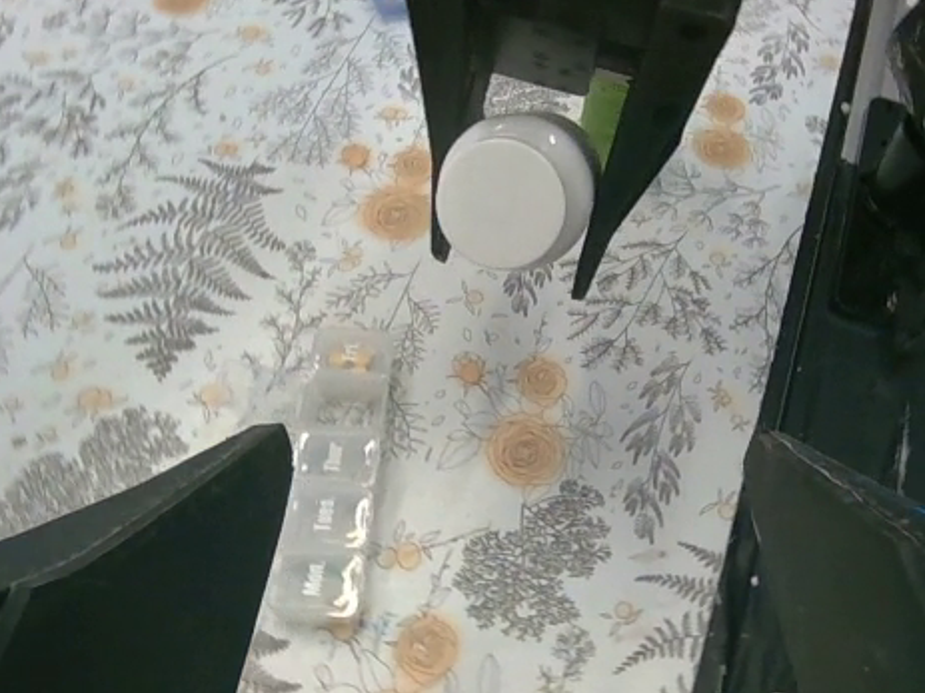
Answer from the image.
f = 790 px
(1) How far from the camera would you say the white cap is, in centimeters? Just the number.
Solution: 22.4
